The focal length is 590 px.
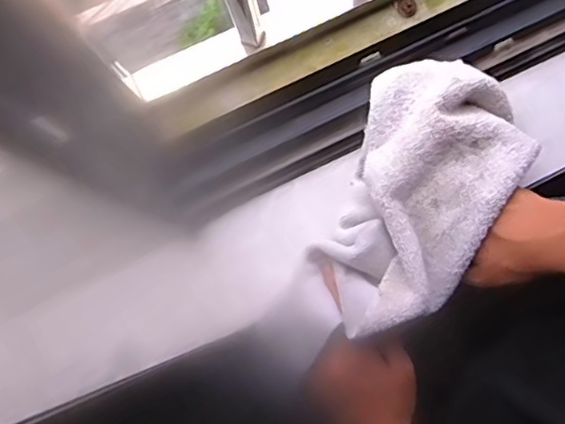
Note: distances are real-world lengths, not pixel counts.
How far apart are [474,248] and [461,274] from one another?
2.4cm

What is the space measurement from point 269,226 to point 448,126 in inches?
7.20

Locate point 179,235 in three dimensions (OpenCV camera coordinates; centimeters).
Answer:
(-8.8, 2.0, 52.4)

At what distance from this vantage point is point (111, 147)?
0.497 meters

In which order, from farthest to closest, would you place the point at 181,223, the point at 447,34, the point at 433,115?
1. the point at 447,34
2. the point at 181,223
3. the point at 433,115

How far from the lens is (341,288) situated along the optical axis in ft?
1.645

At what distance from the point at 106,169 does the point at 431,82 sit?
0.280 meters

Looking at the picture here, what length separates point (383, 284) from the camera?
0.479 meters

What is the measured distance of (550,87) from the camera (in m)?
0.549

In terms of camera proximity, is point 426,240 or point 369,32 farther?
point 369,32

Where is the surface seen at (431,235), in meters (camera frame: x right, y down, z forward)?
(0.123, 0.019, 0.481)

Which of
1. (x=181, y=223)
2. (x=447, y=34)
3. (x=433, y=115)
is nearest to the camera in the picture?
(x=433, y=115)

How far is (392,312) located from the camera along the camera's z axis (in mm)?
463

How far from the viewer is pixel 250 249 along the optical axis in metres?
0.538

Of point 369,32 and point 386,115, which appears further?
point 369,32

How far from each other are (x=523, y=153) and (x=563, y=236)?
82 mm

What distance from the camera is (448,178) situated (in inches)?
18.82

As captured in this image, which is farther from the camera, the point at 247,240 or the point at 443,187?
the point at 247,240

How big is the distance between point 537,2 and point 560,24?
0.037 metres

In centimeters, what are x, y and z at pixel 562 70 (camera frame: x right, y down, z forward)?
(27.4, -13.9, 55.4)

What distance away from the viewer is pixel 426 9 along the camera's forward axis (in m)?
0.599

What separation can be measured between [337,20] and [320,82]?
0.084 m

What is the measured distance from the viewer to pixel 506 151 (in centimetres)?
47.7
